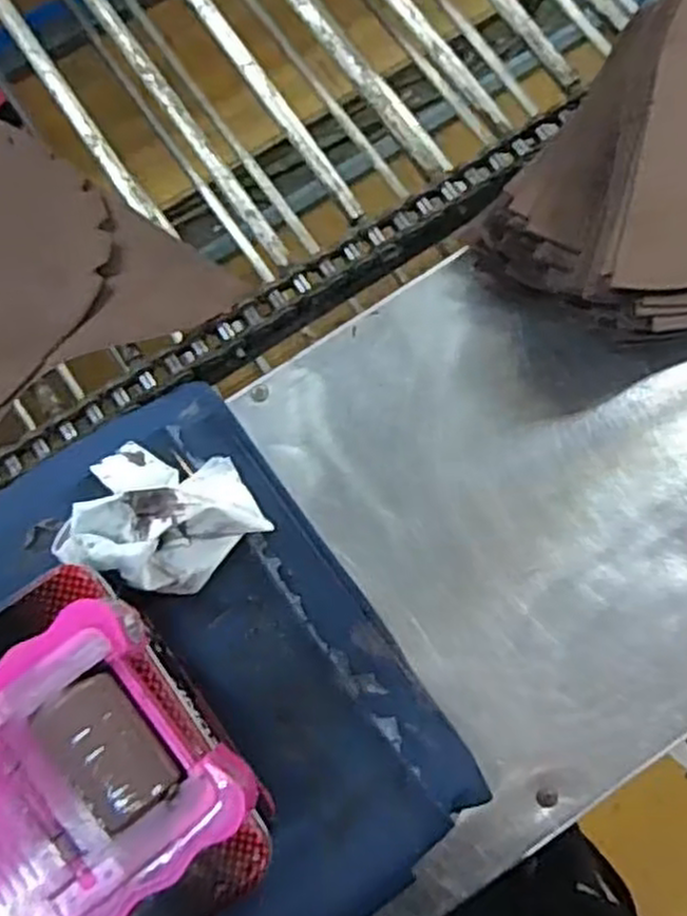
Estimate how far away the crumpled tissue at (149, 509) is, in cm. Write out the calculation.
Opposite edges: (58, 530), (274, 530)
True span ≈ 11.6 cm
Span in the image = 274 - 58 = 216 px
Focal length ≈ 800 px
Depth = focal length * true span / span in the image = 800 * 11.6 / 216 = 43.0 cm
